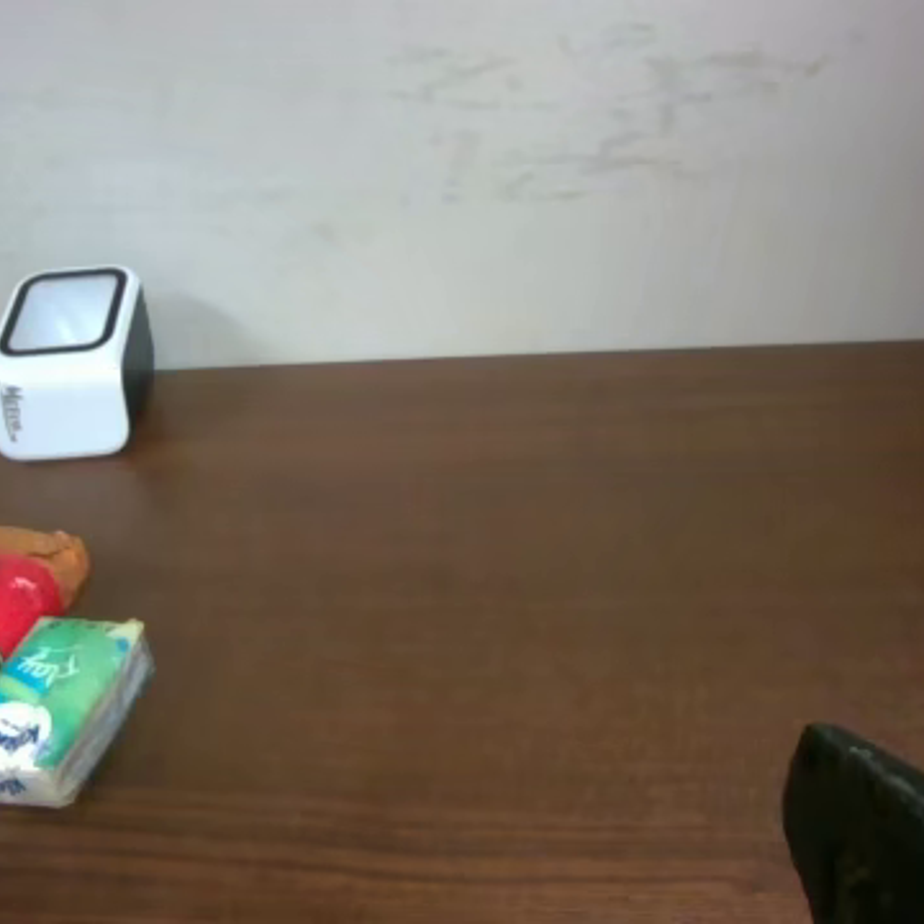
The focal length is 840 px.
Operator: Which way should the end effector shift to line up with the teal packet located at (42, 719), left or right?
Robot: left
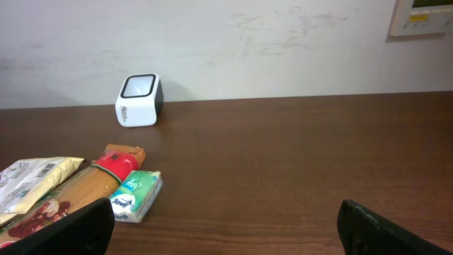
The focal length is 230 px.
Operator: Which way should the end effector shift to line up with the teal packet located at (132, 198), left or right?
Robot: left
